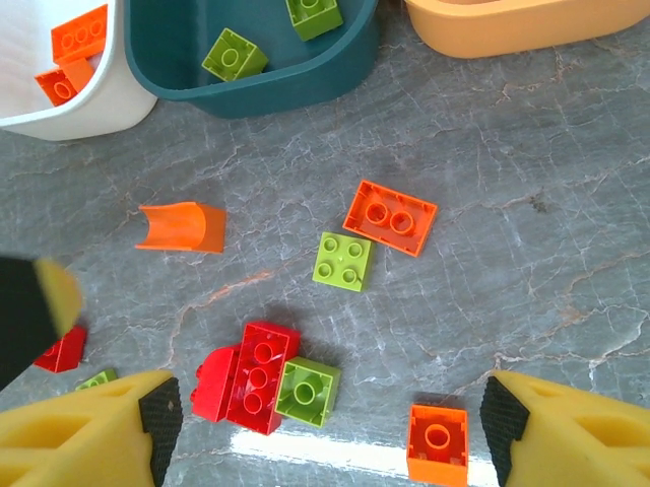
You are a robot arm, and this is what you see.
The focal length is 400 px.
Q: If I want to set a napkin beside the orange brick near (391, 217) on the side away from the red brick near (262, 374), which side of the orange brick near (391, 217) is that in the image, right or left?
1: right
2: left
A: 1: right
Q: Using pixel coordinates with the origin at the top-left corner, does the red brick near (262, 374) have a smaller x value than the orange brick near (391, 217)?
1: yes
2: no
A: 1: yes
Q: Working up from the photo's lower edge, would the green brick near (307, 390) be met sooner than the orange brick near (391, 217)?
1: yes
2: no
A: 1: yes
